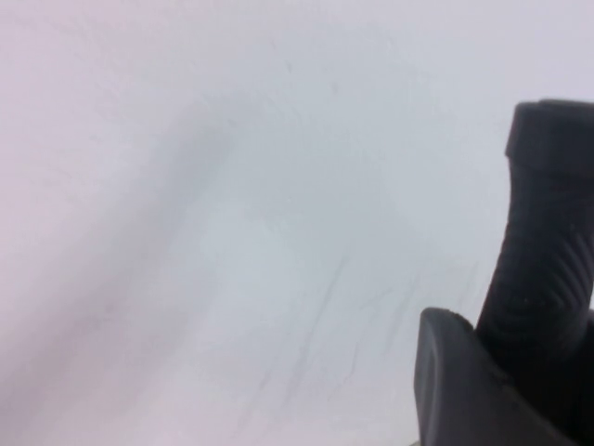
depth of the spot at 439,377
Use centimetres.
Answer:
The spot at 439,377 sits about 8.2 centimetres away.
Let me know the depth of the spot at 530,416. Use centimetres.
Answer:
Close to 7.0 centimetres.
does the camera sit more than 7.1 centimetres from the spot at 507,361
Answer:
yes
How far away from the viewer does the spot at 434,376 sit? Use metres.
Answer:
Somewhere near 0.084 metres.
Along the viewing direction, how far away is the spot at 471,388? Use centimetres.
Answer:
7.8 centimetres.
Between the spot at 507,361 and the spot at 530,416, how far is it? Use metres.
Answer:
0.031 metres
